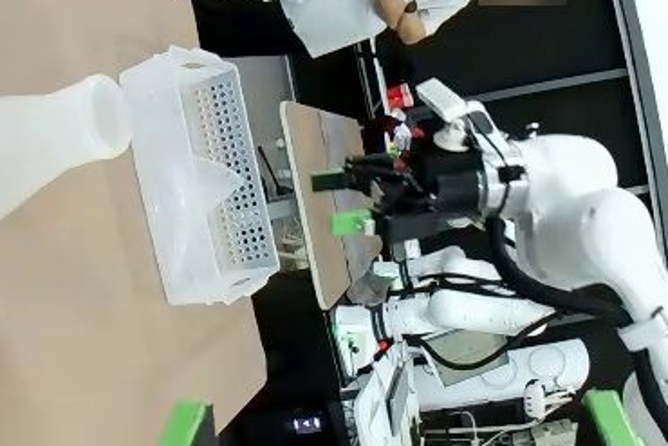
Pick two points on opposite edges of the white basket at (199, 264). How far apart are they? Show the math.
Real span ≈ 28.4 cm
Edges: (171, 49), (226, 302)
Span in pixels = √((226 - 171)² + (302 - 49)²) = 259 px
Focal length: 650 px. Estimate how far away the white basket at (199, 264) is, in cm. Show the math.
Distance = focal length · real span / span in pixels = 650 · 28.4 / 259 = 71.3 cm
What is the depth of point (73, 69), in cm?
56.9
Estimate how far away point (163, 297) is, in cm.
68.3
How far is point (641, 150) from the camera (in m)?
4.488
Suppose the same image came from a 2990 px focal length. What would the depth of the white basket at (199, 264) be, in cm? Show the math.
Distance = focal length · real span / span in pixels = 2990 · 28.4 / 259 = 327.9 cm
